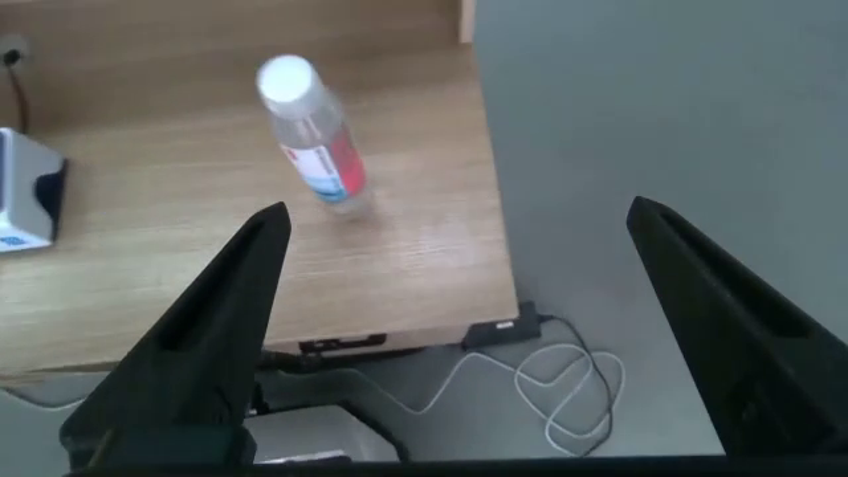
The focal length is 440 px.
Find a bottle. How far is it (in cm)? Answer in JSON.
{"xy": [305, 106], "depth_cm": 29.0}
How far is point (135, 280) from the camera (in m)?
0.453
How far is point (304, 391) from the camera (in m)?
1.113
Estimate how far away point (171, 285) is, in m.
0.450
